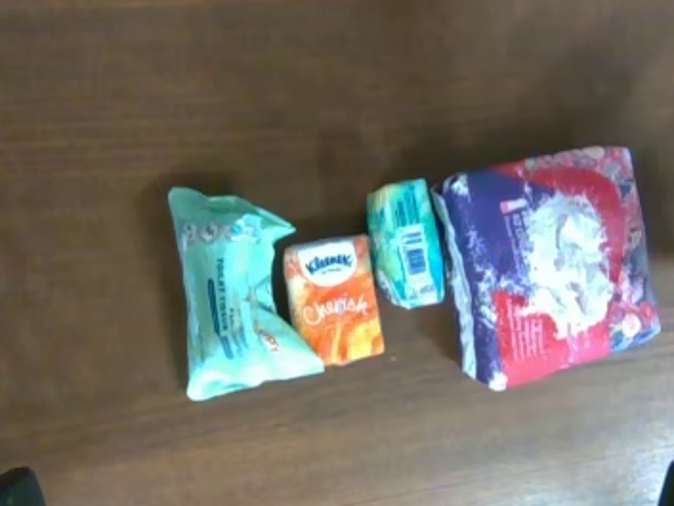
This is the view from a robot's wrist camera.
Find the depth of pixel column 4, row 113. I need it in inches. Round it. 15
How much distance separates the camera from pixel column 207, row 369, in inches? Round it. 14
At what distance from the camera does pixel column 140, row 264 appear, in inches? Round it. 15
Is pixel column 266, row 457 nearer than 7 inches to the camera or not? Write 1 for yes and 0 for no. 0
